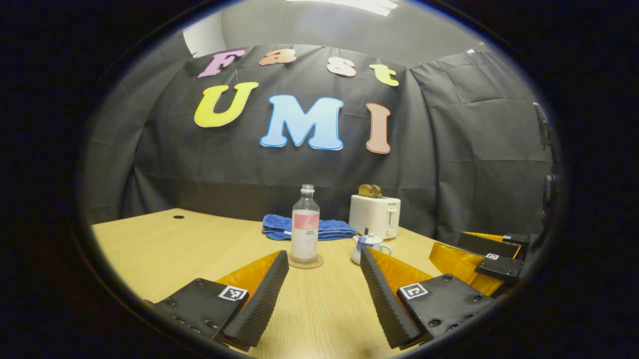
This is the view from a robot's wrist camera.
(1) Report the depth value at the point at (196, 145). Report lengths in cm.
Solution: About 61.4 cm.
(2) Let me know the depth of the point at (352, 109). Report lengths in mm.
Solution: About 753 mm.
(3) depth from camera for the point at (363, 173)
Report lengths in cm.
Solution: About 75.7 cm.
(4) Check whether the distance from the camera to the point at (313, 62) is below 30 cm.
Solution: No.
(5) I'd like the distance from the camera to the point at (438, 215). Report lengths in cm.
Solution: About 70.0 cm.
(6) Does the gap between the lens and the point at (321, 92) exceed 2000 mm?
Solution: No.
